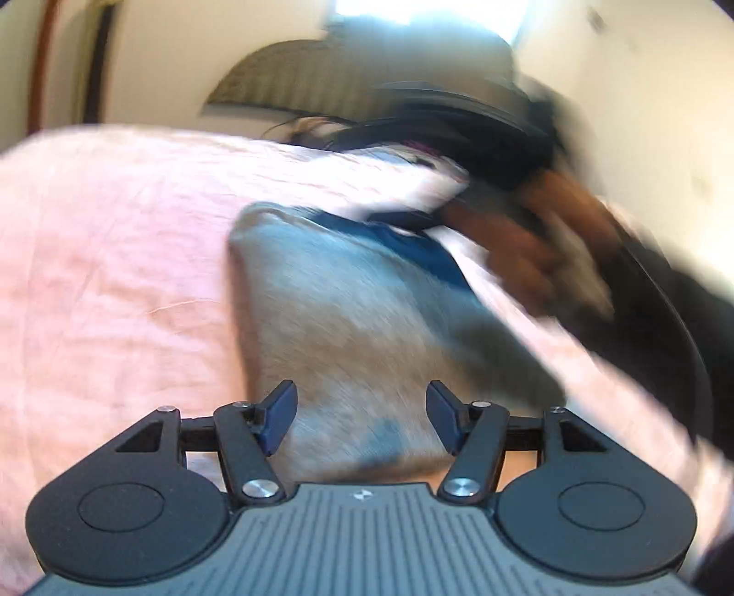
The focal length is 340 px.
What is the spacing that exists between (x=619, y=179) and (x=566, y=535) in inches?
99.68

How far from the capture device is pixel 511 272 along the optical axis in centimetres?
19.1

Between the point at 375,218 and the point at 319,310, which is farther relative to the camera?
the point at 375,218

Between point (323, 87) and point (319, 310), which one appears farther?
point (323, 87)

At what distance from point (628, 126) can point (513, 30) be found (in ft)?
3.305

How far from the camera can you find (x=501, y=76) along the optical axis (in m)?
1.484

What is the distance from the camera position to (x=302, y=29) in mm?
1027

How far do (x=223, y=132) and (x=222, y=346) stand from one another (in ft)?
4.294

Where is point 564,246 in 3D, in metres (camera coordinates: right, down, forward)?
(0.120, -0.035, 0.176)

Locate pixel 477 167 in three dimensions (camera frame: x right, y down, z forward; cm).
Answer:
(7.2, -8.6, 19.3)

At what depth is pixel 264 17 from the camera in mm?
930

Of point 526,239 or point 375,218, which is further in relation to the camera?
point 375,218

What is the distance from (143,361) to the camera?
0.557 feet

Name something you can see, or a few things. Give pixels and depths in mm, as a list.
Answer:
- pink bedspread [114,274]: 211 mm

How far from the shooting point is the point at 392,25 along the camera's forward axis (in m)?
1.120

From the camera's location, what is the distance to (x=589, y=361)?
33.7 cm

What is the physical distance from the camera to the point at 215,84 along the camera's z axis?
1.036 metres

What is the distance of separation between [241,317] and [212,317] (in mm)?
21
